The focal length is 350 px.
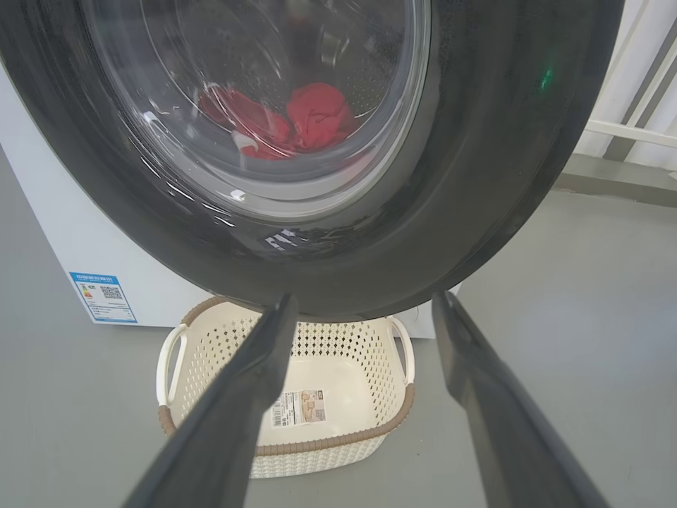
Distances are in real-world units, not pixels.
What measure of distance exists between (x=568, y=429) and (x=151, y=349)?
2.179ft

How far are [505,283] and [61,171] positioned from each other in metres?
0.799

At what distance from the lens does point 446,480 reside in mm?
451

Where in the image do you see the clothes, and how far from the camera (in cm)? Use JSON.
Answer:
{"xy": [307, 120], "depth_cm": 44.0}

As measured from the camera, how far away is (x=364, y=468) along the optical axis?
457 millimetres

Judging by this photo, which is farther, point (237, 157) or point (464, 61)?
point (237, 157)

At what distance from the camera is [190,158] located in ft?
1.251

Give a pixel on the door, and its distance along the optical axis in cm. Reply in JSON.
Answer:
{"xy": [476, 176], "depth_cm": 21.1}

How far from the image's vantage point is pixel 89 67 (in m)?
0.315

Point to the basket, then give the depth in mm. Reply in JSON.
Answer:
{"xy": [334, 444], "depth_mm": 347}

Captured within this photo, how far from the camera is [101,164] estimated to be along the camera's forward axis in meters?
0.349

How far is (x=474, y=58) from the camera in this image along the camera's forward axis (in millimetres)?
186

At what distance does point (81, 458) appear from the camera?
1.452ft

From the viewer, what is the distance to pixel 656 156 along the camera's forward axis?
1186mm

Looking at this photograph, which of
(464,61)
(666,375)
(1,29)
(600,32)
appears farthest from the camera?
(666,375)

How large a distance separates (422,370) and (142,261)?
0.456 meters

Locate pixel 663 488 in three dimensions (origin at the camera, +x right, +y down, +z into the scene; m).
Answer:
(0.467, 0.340, 0.453)

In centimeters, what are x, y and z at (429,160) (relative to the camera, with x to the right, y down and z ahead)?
(6.1, -6.3, 22.9)

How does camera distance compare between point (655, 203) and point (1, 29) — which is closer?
point (1, 29)

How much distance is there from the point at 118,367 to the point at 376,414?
1.293 feet
